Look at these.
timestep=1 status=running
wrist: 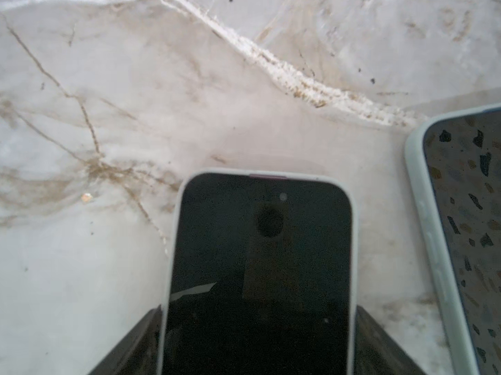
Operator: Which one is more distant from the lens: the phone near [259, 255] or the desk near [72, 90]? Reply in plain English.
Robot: For the phone near [259, 255] versus the desk near [72, 90], the deeper object is the desk.
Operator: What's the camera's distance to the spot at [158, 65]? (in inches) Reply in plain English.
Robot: The depth of the spot at [158, 65] is 4.8 inches.
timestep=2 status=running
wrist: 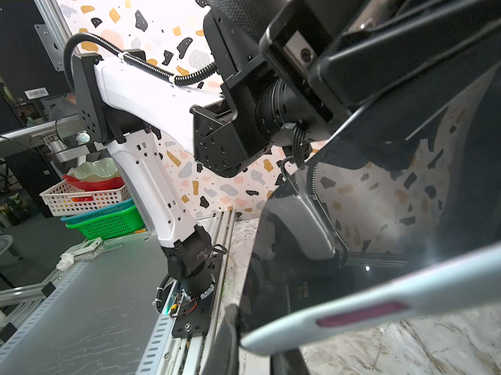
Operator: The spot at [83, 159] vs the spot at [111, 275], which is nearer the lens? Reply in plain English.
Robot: The spot at [83, 159] and the spot at [111, 275] differ in depth, and the closer of them is the spot at [111, 275].
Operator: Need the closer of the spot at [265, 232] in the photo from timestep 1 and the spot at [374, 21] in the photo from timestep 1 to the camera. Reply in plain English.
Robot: Of the spot at [265, 232] in the photo from timestep 1 and the spot at [374, 21] in the photo from timestep 1, the camera is closer to the spot at [265, 232] in the photo from timestep 1.
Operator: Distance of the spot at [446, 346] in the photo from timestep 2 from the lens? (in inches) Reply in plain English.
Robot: The camera is separated from the spot at [446, 346] in the photo from timestep 2 by 12.6 inches.
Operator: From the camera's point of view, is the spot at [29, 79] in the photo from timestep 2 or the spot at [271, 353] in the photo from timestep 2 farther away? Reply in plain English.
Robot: When the spot at [271, 353] in the photo from timestep 2 and the spot at [29, 79] in the photo from timestep 2 are compared by camera distance, the farther is the spot at [29, 79] in the photo from timestep 2.
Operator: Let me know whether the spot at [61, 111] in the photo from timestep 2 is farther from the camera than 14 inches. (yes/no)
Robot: Yes.
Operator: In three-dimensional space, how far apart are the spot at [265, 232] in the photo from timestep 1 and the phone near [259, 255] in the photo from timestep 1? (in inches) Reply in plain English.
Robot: Measured in 3D, the distance from the spot at [265, 232] in the photo from timestep 1 to the phone near [259, 255] in the photo from timestep 1 is 0.3 inches.
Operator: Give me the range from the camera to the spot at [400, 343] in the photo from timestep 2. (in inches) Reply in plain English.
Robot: The camera sees the spot at [400, 343] in the photo from timestep 2 at a depth of 13.3 inches.
